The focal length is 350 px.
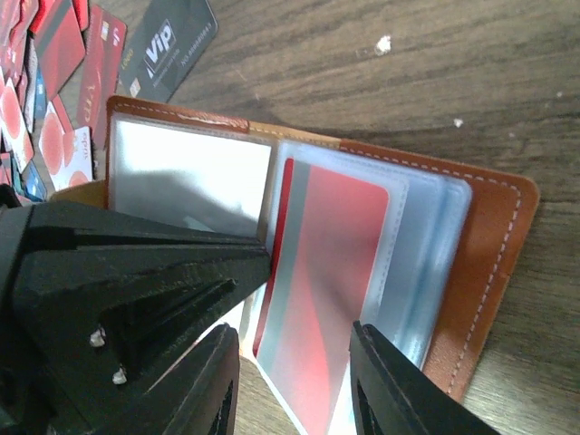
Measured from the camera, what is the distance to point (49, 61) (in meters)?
0.294

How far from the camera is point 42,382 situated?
0.099m

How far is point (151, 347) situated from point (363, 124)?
108 millimetres

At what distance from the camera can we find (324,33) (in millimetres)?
125

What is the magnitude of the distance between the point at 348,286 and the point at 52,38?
0.320m

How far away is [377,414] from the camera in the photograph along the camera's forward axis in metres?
0.073

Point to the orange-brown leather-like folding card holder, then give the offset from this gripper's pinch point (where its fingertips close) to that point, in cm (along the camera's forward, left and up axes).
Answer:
[489,263], offset (-0.1, -5.3, 2.2)

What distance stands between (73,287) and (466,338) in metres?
0.108

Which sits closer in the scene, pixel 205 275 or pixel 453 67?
pixel 453 67

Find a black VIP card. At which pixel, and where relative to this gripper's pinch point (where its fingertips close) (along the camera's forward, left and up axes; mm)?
(168, 45), offset (92, 66, 126)

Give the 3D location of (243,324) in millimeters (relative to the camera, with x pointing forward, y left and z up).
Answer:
(154, 20, -47)

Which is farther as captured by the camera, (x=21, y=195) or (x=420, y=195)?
(x=21, y=195)

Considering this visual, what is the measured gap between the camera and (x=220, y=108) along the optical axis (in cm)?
16.5

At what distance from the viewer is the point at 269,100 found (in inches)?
5.69

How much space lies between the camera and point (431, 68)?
0.103m

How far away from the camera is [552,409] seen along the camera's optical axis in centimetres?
9.1

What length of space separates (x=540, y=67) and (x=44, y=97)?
0.370 m

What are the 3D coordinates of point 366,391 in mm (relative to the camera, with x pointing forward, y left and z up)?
(81, -18, -40)
